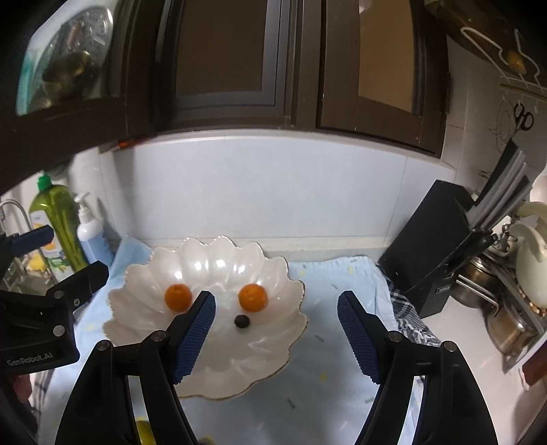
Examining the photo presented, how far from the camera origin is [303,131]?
356 mm

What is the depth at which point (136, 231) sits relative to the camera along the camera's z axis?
360 millimetres

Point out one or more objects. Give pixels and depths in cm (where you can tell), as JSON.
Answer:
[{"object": "dark berry", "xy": [242, 322], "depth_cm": 28.2}, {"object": "cream jug", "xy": [533, 260]}, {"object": "black knife block", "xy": [431, 253], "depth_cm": 27.0}, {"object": "oranges", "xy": [178, 297], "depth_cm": 28.6}]

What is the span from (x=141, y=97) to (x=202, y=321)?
372mm

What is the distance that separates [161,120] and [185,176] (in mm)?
177

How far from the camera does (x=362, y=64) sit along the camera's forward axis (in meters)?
0.29

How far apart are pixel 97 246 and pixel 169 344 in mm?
373

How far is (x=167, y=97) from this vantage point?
13.93 inches

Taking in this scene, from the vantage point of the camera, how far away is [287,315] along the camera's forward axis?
26.9 centimetres

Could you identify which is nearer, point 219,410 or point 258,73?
point 219,410

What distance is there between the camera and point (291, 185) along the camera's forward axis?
34.9 centimetres

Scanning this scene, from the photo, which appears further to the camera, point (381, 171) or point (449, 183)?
point (381, 171)

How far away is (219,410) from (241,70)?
591mm

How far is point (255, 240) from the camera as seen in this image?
40.0 cm

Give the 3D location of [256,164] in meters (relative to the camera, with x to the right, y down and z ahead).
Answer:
(-0.031, -0.115, 0.323)

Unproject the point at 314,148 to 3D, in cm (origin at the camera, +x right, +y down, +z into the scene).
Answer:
(6.1, -14.2, 31.9)

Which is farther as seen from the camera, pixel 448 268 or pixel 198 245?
pixel 198 245

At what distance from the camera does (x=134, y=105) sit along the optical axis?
0.785 feet
